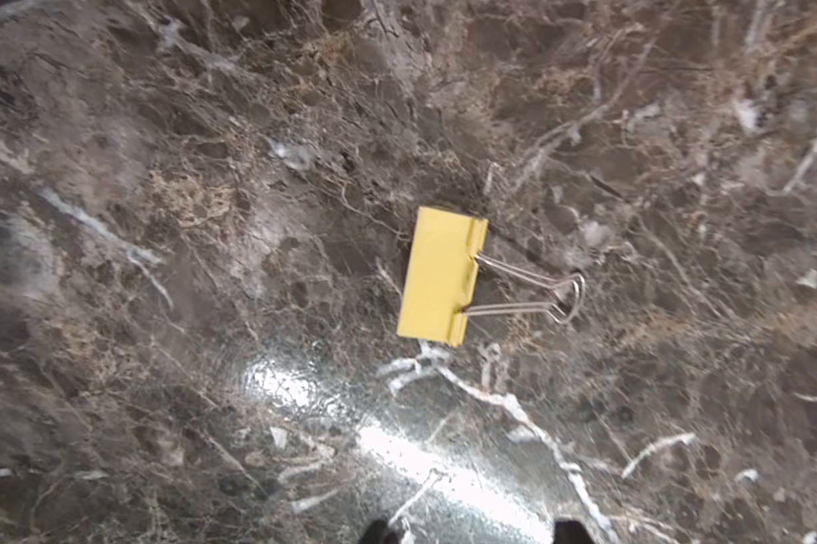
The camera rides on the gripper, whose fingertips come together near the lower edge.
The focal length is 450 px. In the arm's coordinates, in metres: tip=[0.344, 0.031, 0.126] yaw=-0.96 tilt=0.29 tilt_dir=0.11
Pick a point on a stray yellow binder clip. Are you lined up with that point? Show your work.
Stray yellow binder clip: pixel (448, 242)
Where the gripper would land: (441, 352)
Error right in the picture ≈ 0.003 m
Error up in the picture ≈ 0.049 m
Picture right, in the arm's axes = (cos(yaw), sin(yaw)) = (cos(-0.96), sin(-0.96)) = (0.574, -0.819)
Picture up, in the arm's axes = (-sin(yaw), cos(yaw)) = (0.819, 0.574)
Move = error right × picture right + error up × picture up = 0.003 × (0.574, -0.819) + 0.049 × (0.819, 0.574) = (0.042, 0.026) m
Target = tip + move = (0.344, 0.031) + (0.042, 0.026) = (0.386, 0.057) m
Distance to move = √(0.042² + 0.026²) = 0.049 m
Lined up (within 0.02 m)? 0.049 ≥ 0.02, so no
